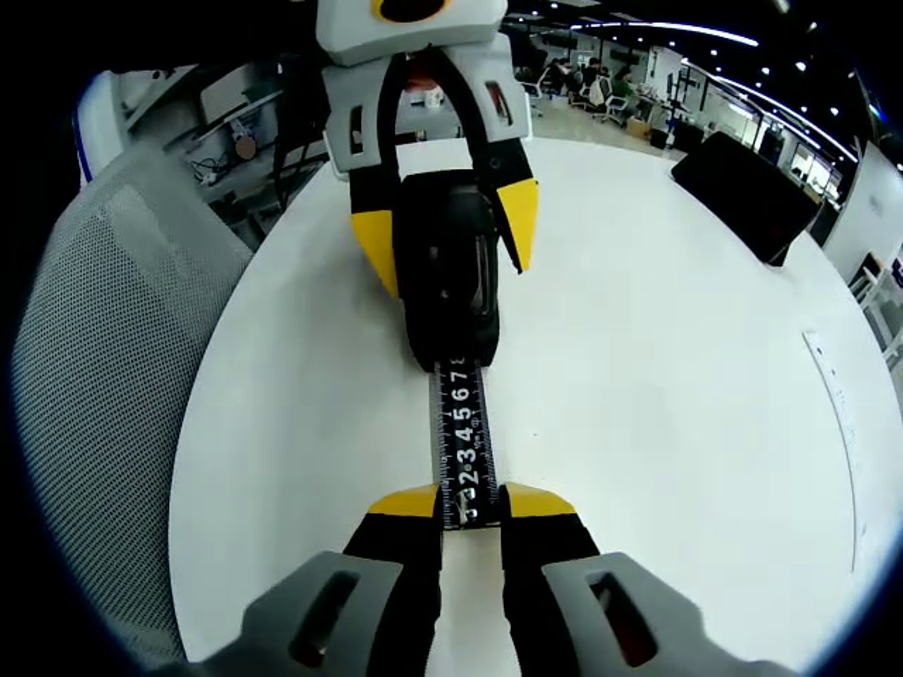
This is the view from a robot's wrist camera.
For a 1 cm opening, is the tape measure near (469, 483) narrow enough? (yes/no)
No
